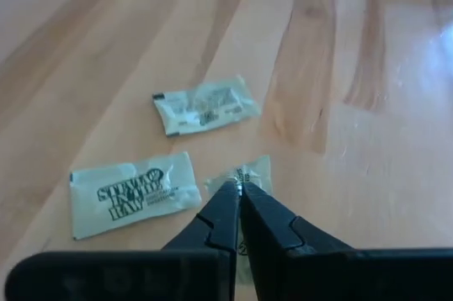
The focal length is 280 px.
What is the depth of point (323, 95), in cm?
19.2
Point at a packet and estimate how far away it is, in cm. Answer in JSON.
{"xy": [125, 192], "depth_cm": 13.7}
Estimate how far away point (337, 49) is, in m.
0.221
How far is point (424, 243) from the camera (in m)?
0.144
